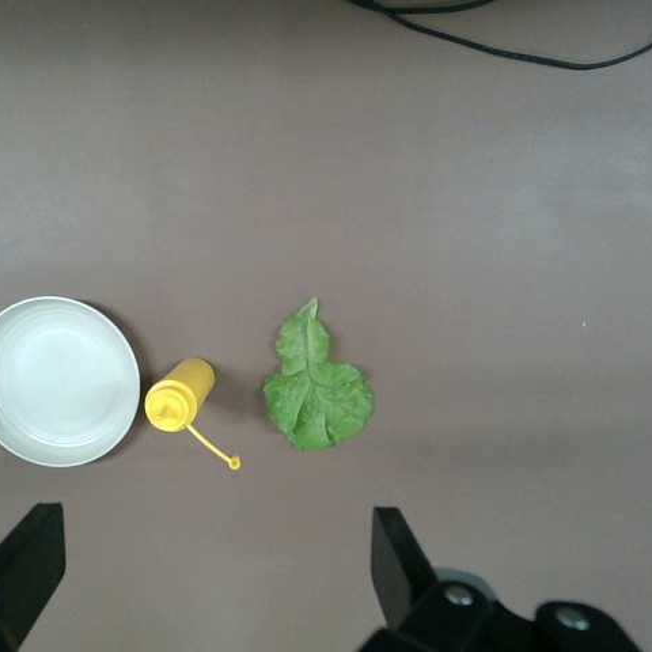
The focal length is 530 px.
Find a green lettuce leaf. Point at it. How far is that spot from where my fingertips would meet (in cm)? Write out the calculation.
Where the fingertips would meet: pixel (222, 519), depth ≈ 16.4 cm
Green lettuce leaf: pixel (318, 400), depth ≈ 59.0 cm
Ahead = object depth - fingertip depth = 59.0 - 16.4 = 42.6 cm
Right of the fingertips ≈ 7.9 cm
Down from the fingertips ≈ 2.1 cm
Distance = sqrt(ahead^2 + right^2 + down^2) = sqrt(42.6^2 + 7.9^2 + 2.1^2) = 43.4 cm
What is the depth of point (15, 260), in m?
0.608
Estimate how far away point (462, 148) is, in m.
0.569
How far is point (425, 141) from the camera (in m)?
0.570
